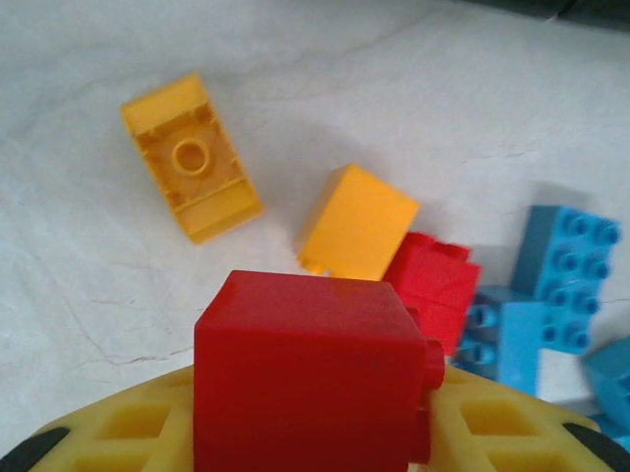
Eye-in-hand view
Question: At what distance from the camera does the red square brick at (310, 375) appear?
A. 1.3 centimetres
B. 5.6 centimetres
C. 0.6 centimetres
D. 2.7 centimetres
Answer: B.

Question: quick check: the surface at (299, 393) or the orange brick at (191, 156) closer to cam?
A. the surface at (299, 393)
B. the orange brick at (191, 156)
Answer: A.

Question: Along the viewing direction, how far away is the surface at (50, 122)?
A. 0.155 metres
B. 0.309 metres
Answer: A.

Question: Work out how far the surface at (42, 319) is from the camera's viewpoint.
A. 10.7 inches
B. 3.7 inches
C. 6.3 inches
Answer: C.

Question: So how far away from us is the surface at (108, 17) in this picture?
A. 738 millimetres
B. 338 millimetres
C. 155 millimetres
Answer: C.

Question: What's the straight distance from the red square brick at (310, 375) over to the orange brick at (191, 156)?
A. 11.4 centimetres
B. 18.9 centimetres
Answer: A.

